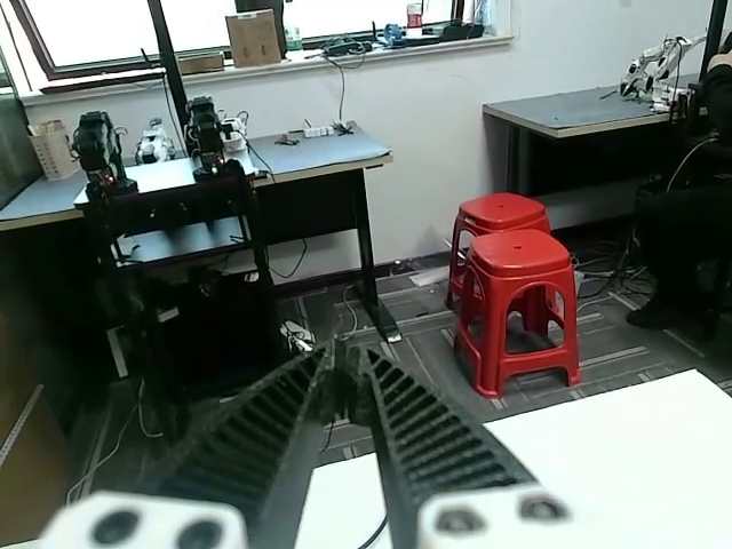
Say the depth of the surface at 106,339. 6.4 ft
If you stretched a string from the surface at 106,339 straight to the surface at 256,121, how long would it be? 3.3 ft
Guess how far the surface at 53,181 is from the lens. 5.9 ft
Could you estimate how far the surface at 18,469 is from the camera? 4.3 ft
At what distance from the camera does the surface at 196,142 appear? 3.6 ft
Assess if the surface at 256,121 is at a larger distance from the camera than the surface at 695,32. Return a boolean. false
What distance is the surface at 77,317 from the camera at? 6.2 ft
